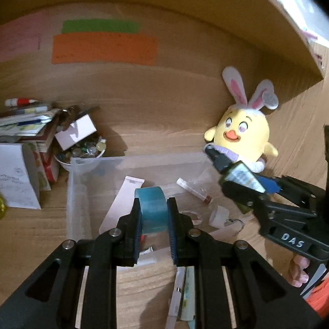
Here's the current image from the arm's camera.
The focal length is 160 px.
Is it the spot at [225, 246] or the spot at [131, 51] that's closer to the camera? Answer in JSON. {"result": "spot at [225, 246]"}
Figure out the depth difference between the spot at [143, 104] and the closer spot at [66, 174]
Use millimetres. No need to be exact. Answer in JSON. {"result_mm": 51}
Find the depth of the spot at [132, 169]. Use millimetres. No need to be exact. Answer in JSON. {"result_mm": 265}
Is the spot at [229, 161] set back farther from the camera than the spot at [151, 81]? Answer in JSON. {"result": false}
Taking depth into account, what's the distance between the spot at [151, 81] and the spot at [225, 246], in millimetres? No need to be exact. Answer in JSON. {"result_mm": 324}
Next, the distance between the spot at [132, 169] and the spot at [229, 161]. Use millimetres. No need to be exact. Answer in JSON. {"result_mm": 161}
If I drew a straight line from the spot at [66, 174] to the spot at [131, 51], how long would it be, in millimetres? No need to be exact. Answer in JSON. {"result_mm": 282}
